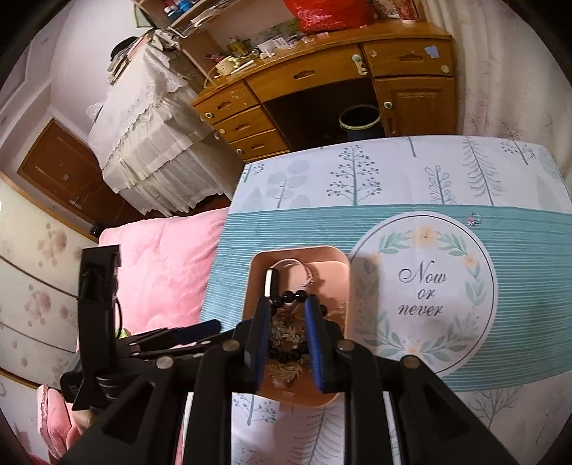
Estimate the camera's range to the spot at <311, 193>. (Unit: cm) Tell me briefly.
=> The spot at <311, 193> is at a depth of 34.1 cm.
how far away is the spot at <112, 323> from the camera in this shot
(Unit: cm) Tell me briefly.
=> The distance from the camera to the spot at <112, 323> is 10.4 cm.
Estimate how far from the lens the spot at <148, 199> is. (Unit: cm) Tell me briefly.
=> The distance from the camera to the spot at <148, 199> is 166.7 cm.
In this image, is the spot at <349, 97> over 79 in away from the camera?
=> No.
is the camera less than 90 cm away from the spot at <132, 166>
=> No.
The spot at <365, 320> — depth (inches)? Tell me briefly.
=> The camera is separated from the spot at <365, 320> by 9.1 in.
